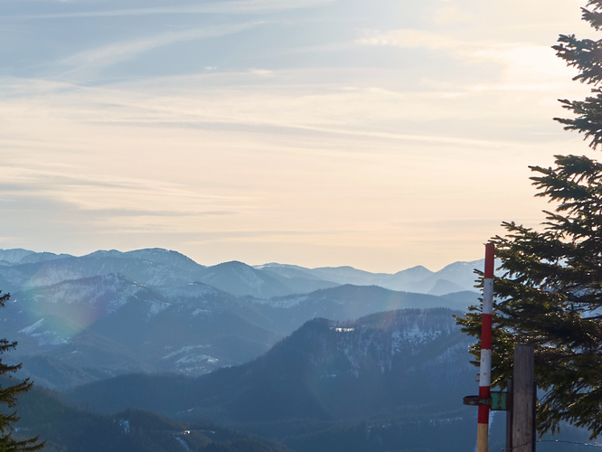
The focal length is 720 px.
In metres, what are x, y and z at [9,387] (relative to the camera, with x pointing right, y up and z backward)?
(-11.32, -6.32, -27.44)

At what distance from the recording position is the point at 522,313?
36.8ft

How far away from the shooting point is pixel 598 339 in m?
11.0

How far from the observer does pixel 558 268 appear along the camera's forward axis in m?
11.7

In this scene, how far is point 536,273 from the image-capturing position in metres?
11.7

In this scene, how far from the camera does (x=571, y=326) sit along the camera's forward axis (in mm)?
10777

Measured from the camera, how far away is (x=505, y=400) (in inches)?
290

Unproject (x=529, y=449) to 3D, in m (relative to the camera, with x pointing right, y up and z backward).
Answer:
(2.33, -2.29, -7.02)

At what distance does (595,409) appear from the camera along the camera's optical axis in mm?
10317

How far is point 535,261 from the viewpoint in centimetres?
1157

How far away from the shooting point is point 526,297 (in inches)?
443
